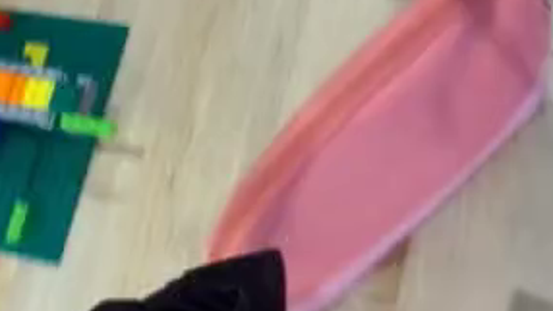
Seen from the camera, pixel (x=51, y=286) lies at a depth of 417 mm.
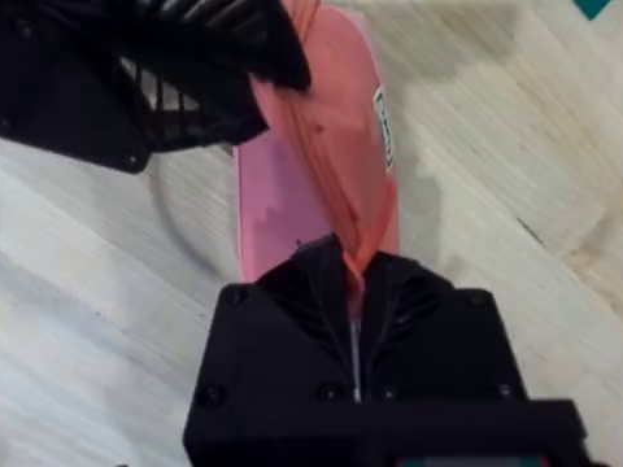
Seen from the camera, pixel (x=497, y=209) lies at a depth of 302 mm.
